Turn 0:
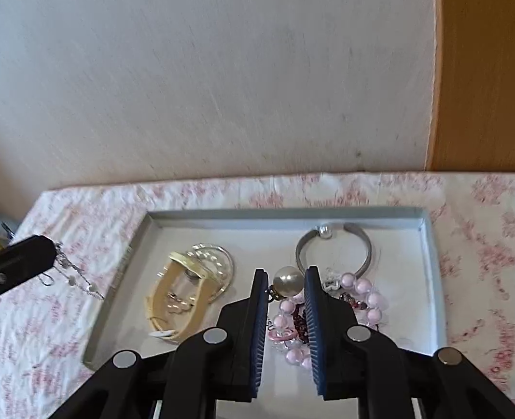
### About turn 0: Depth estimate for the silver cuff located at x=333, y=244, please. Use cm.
26.5 centimetres.

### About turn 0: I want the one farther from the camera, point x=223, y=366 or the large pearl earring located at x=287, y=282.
The more distant is the large pearl earring located at x=287, y=282.

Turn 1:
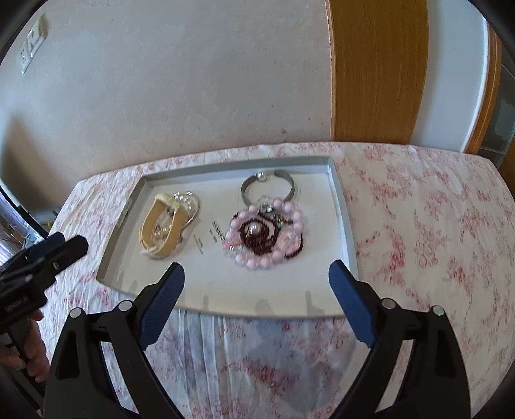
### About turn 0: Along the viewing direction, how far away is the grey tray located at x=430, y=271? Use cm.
The depth is 21.0 centimetres.

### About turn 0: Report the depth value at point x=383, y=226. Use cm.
25.6 centimetres.

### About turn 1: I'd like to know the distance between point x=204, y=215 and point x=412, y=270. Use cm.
Looks like 25.7 centimetres.

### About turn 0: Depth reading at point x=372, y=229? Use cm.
Somewhere near 26.0 centimetres.

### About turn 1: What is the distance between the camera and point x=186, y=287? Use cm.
That's 19.4 centimetres.

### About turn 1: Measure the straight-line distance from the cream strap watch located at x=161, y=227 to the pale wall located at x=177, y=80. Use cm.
Approximately 23.1 centimetres.

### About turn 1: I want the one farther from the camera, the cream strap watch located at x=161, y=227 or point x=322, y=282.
The cream strap watch located at x=161, y=227 lies farther out.

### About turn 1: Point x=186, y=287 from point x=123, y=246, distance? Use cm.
The distance is about 13.1 centimetres.

